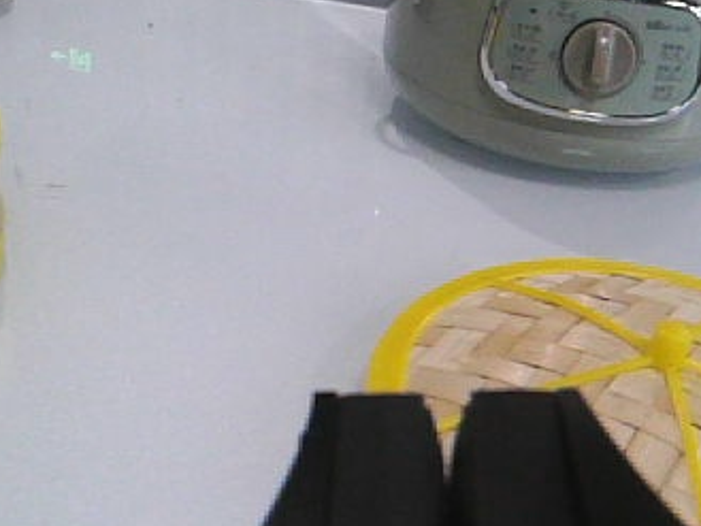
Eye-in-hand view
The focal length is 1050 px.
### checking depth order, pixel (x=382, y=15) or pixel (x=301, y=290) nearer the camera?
Pixel (x=301, y=290) is closest.

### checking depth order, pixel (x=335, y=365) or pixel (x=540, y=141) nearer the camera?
Pixel (x=335, y=365) is closest.

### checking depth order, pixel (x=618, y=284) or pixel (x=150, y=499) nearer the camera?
Pixel (x=150, y=499) is closest.

